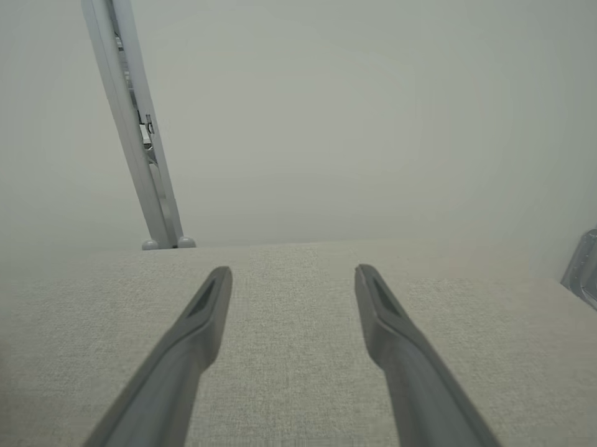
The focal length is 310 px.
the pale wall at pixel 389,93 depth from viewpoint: 57.1 cm
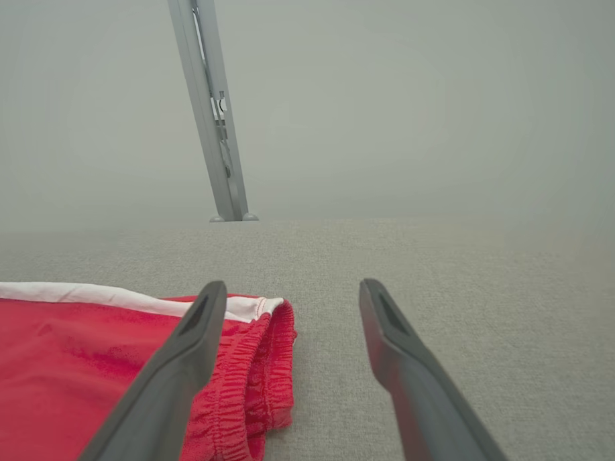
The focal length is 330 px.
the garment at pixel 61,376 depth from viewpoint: 21.1 cm
